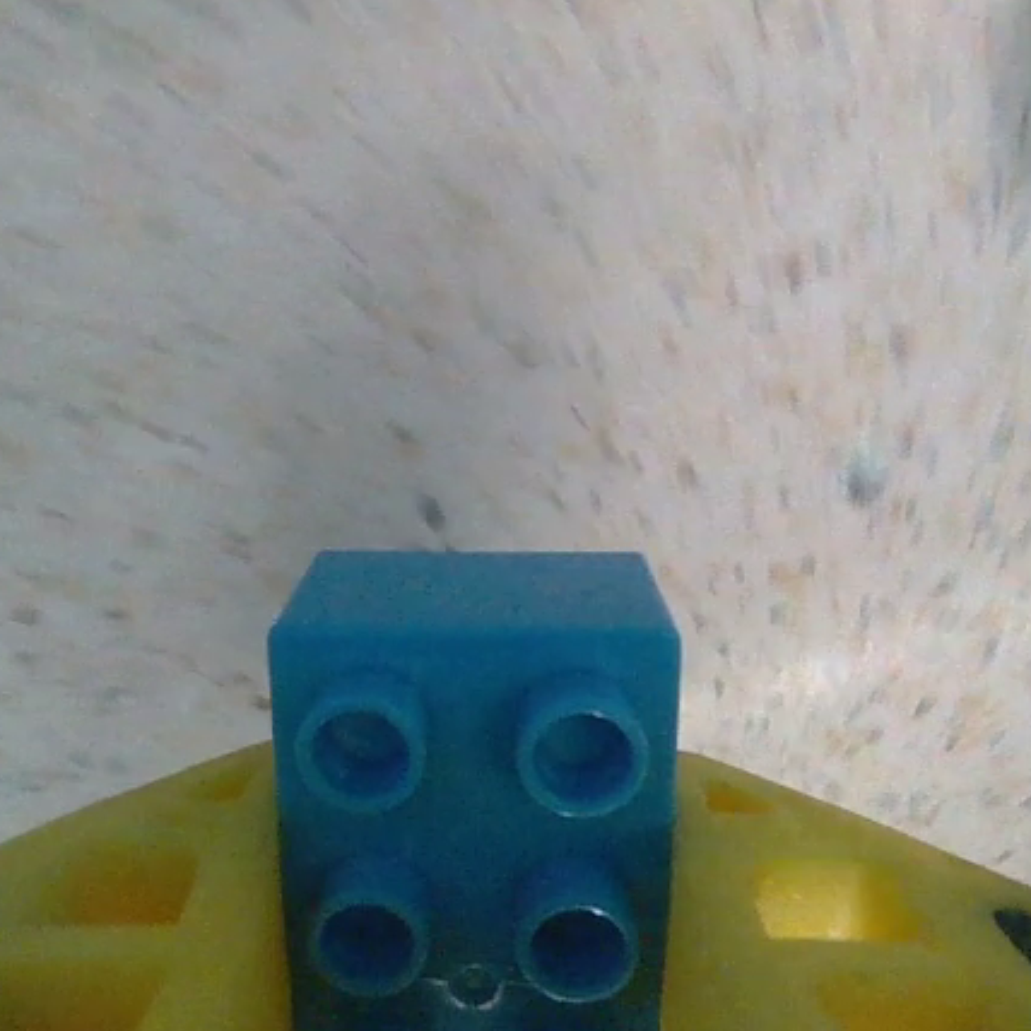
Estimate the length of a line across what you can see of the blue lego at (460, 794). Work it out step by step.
True size ~ 3.0 cm
Endpoints: (280, 794), (675, 794)
Size in the image = 675 - 280 = 395 px
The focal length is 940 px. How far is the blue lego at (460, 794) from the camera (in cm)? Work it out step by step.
Depth = focal length * true size / size in the image = 940 * 3.0 / 395 = 7.1 cm
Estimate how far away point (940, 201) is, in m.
0.13
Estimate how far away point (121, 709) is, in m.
0.15
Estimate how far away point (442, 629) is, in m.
0.07
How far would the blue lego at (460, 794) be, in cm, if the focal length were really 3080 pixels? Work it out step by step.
Depth = focal length * true size / size in the image = 3080 * 3.0 / 395 = 23.4 cm
